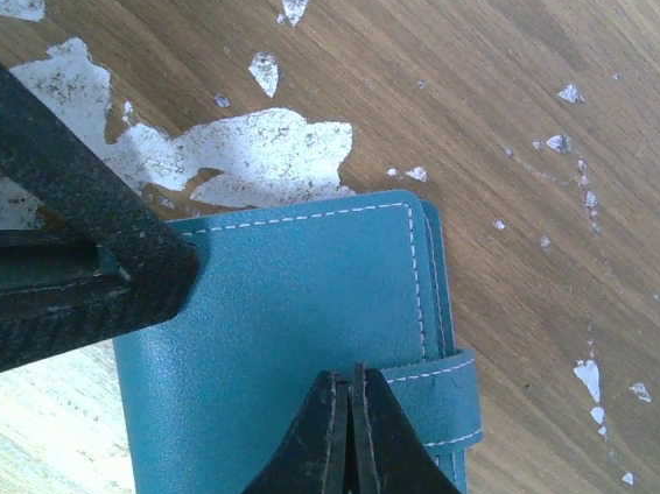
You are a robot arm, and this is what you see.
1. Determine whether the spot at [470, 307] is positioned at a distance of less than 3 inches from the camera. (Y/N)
N
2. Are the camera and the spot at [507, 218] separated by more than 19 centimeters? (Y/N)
N
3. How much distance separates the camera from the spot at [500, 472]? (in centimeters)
12.9 centimeters, roughly.
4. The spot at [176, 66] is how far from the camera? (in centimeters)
Roughly 11.2 centimeters from the viewpoint.
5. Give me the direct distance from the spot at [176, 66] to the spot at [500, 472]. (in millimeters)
I get 140 millimeters.
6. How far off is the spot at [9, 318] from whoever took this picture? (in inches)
2.6 inches or so.
